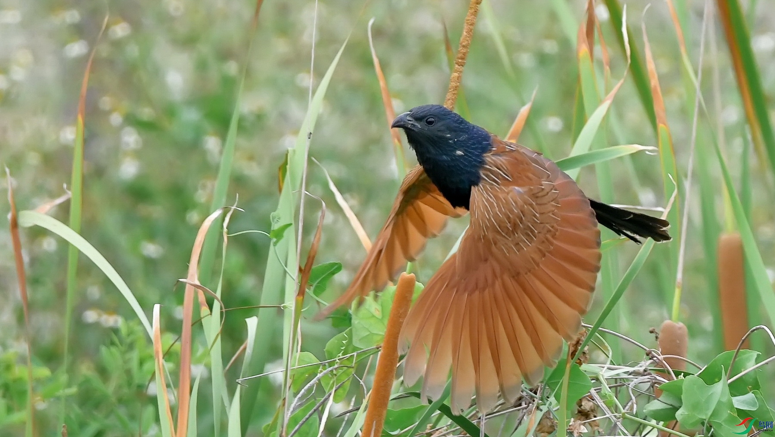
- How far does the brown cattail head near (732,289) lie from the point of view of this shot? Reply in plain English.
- The brown cattail head near (732,289) has a depth from the camera of 36.0 inches.
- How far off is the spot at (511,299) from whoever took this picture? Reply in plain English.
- Looking through the camera, the spot at (511,299) is about 33.6 inches away.
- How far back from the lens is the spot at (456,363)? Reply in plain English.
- The estimated depth of the spot at (456,363) from the camera is 31.9 inches.
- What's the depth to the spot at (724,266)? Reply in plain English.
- The spot at (724,266) lies at roughly 36.2 inches from the camera.
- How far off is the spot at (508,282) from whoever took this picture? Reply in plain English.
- In camera coordinates, the spot at (508,282) has a depth of 34.3 inches.
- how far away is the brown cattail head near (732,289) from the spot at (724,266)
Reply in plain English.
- Measured in 3D, the distance from the spot at (724,266) to the brown cattail head near (732,289) is 0.7 inches.
